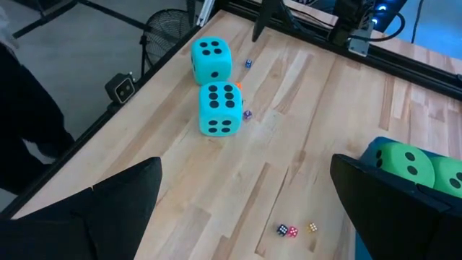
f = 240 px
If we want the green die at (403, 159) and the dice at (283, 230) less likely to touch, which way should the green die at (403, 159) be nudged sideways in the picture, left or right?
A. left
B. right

B. right

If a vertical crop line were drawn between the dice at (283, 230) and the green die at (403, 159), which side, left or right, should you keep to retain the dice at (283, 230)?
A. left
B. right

A. left

